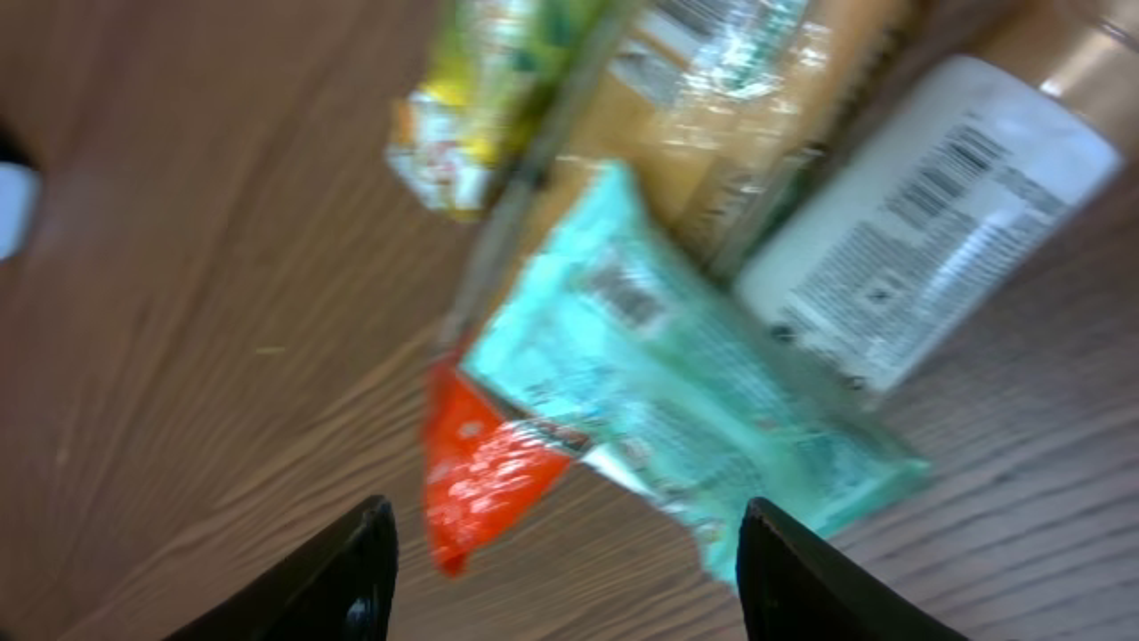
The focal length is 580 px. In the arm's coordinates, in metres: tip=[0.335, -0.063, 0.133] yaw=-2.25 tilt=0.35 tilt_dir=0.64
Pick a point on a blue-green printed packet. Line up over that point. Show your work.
Blue-green printed packet: pixel (614, 348)
Where the gripper would land: (658, 350)
Gap right in the image ≈ -0.013 m
Gap up in the image ≈ 0.000 m
Image right, in the arm's axes = (cos(yaw), sin(yaw)) = (cos(-2.25), sin(-2.25)) = (-0.628, -0.778)
Image up, in the arm's axes = (-sin(yaw), cos(yaw)) = (0.778, -0.628)
Move = gap right × image right + gap up × image up = -0.013 × (-0.628, -0.778) + 0.000 × (0.778, -0.628) = (0.008, 0.010) m
New position = tip + move = (0.335, -0.063) + (0.008, 0.010) = (0.343, -0.053) m
Distance to move = √(0.008² + 0.010²) = 0.013 m
Already lined up (within 0.02 m)? 0.013 < 0.02, so yes
